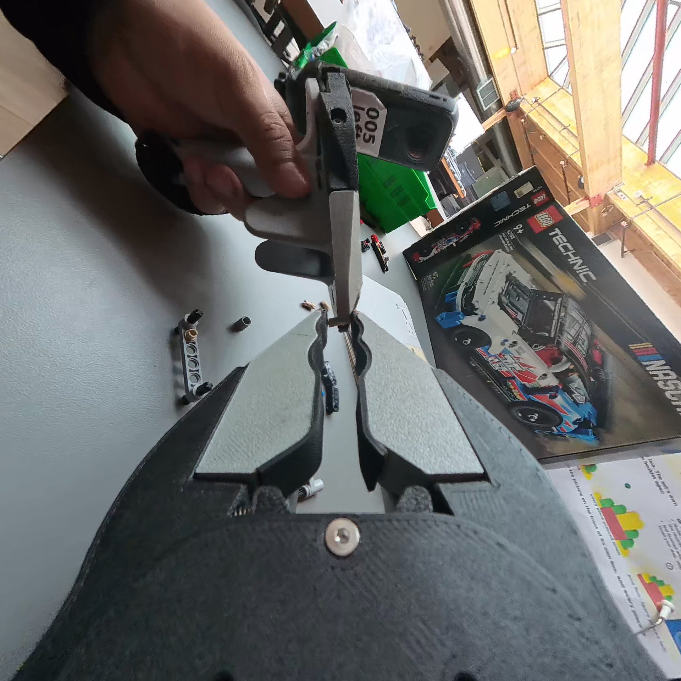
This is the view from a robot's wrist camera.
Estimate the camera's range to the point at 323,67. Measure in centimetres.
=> 17cm
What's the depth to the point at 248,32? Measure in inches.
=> 17in
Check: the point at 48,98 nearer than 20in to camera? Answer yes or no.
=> no
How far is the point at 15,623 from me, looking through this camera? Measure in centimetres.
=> 9cm
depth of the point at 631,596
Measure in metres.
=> 0.34m
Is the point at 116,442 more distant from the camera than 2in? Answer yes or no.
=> yes
